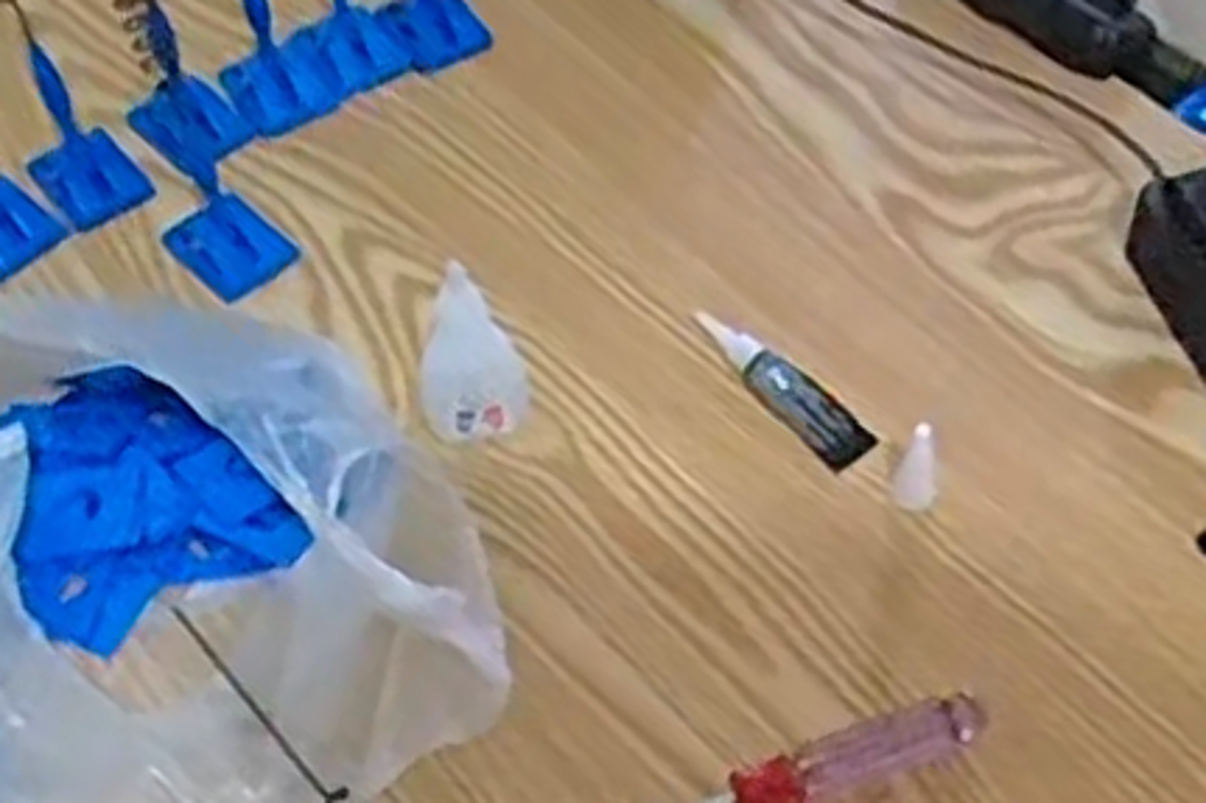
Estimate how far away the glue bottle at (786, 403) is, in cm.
58.5
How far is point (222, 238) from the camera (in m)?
0.618
